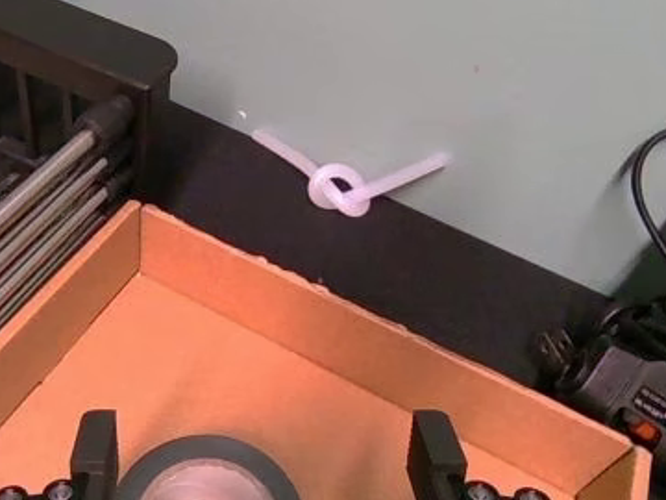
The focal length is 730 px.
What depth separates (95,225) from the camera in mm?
277

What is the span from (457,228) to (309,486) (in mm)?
153

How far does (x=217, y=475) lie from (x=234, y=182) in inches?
6.21

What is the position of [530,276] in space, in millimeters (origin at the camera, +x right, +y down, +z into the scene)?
(89, 12, 348)

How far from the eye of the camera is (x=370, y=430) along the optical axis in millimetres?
280

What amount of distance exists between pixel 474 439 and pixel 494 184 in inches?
4.50

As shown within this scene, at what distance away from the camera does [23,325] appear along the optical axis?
233mm

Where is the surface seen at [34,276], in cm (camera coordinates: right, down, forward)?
(-10.6, 1.0, 24.8)

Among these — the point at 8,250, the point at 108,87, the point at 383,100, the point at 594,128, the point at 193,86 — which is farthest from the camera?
the point at 193,86

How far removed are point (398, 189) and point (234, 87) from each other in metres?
0.10

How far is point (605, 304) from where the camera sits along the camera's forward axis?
34.2 centimetres

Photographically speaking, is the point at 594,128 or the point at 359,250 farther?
the point at 359,250

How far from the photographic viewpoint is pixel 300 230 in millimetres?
342

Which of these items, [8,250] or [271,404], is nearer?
[8,250]

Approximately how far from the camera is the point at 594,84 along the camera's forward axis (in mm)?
286

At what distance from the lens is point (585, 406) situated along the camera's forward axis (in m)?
0.27

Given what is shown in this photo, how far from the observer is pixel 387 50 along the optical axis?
0.31m

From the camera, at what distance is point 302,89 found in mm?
347

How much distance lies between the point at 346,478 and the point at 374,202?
0.14 m

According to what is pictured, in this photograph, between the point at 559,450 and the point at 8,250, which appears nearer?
the point at 8,250

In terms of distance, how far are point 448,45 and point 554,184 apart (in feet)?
0.24

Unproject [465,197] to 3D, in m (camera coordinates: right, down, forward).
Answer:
(0.060, -0.025, 0.346)

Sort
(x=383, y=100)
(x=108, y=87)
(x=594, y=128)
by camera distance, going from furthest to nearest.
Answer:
(x=383, y=100) → (x=594, y=128) → (x=108, y=87)
